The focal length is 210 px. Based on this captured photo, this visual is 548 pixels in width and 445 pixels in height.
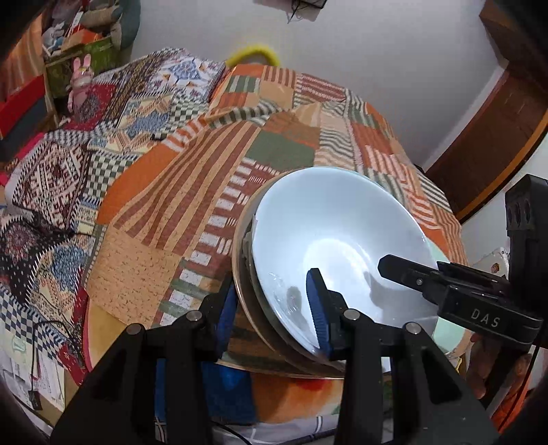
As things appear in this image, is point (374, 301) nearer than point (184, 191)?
Yes

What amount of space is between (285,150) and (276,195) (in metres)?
0.244

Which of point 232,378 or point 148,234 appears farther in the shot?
point 148,234

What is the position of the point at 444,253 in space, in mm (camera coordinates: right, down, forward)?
(319, 59, 297)

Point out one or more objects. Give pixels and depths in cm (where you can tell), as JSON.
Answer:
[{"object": "wooden door", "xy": [497, 137]}, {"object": "white bowl", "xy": [329, 240], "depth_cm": 16.7}, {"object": "patchwork bedspread", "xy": [192, 192], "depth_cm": 24.7}]

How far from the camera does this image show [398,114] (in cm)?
148.3

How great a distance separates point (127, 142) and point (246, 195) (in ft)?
1.115

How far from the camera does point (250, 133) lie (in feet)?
1.139

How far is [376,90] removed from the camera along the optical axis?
1.300 meters

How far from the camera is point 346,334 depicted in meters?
0.069

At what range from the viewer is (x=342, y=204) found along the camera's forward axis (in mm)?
165

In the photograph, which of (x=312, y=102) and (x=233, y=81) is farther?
(x=312, y=102)

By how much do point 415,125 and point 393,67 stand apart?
698mm

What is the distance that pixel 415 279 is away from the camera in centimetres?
11.6

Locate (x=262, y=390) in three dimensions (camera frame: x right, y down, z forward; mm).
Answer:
(-10, 144, 137)

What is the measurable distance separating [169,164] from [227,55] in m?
1.263

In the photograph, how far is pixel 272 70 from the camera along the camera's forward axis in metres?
0.618

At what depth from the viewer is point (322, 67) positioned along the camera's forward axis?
1.170m
